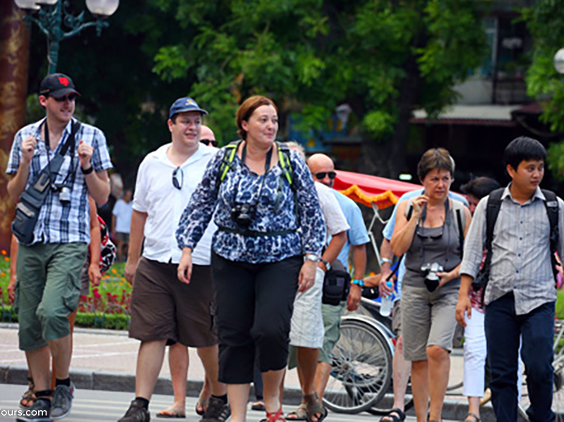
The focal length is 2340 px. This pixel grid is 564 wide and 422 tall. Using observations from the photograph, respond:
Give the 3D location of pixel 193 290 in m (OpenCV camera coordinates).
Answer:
(-0.56, 0.51, 14.87)

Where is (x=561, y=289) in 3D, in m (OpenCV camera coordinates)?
(3.86, 1.08, 32.36)

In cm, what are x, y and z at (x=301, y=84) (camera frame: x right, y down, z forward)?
(42, -270, 4985)

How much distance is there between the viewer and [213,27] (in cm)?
5199

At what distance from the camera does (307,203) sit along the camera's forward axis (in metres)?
13.2

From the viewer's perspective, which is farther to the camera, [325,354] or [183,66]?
[183,66]

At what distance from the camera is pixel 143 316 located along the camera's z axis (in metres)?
14.7

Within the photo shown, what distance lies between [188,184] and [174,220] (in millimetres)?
290

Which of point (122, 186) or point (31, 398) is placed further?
point (122, 186)

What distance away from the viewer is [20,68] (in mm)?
46793

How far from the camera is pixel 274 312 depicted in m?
12.7

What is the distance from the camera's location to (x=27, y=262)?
1402 centimetres

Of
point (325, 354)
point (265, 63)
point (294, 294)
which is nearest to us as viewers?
point (294, 294)

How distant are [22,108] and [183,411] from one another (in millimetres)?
31645

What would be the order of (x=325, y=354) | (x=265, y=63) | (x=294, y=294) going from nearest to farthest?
(x=294, y=294)
(x=325, y=354)
(x=265, y=63)

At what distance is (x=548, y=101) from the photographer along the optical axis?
52804mm

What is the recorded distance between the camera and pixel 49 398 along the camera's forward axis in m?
14.2

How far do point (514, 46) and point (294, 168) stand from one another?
57.3m

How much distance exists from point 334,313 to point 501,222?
3.96 meters

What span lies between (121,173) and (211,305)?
42.9 metres

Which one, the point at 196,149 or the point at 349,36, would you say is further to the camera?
the point at 349,36

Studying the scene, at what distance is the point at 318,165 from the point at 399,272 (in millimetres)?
1169

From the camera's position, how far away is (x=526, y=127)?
62.1 metres
